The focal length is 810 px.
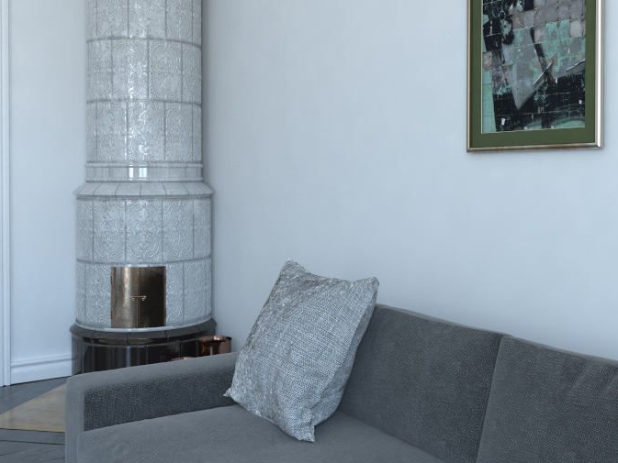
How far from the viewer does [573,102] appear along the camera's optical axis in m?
2.30

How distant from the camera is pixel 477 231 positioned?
8.80 ft

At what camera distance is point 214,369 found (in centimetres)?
279

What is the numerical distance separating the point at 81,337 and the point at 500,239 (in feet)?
8.17

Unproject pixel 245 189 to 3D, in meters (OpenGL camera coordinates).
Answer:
(-0.32, 0.22, -4.16)

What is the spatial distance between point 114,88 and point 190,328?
129 centimetres

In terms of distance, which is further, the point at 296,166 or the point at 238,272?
the point at 238,272

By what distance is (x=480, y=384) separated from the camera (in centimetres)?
214

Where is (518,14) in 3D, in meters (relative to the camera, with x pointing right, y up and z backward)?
(0.66, 0.68, -2.47)

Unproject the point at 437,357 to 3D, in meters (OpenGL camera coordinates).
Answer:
(0.36, -0.35, -2.27)

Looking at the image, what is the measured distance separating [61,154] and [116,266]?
0.84 metres

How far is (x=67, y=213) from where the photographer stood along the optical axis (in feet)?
15.2

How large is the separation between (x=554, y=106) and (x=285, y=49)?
1.70 metres

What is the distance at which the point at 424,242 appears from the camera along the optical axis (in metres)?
2.93

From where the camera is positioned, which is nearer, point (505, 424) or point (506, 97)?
point (505, 424)

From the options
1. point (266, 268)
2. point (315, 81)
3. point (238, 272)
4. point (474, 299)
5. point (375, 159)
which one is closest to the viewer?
point (474, 299)

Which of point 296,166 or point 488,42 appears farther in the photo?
point 296,166

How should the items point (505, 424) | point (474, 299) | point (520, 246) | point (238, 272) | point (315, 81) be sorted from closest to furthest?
point (505, 424)
point (520, 246)
point (474, 299)
point (315, 81)
point (238, 272)

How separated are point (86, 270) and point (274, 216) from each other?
1056mm

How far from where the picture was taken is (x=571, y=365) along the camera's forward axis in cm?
190

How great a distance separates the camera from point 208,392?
2763 mm

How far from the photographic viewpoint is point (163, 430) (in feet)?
8.01

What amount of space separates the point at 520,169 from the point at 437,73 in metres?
0.53
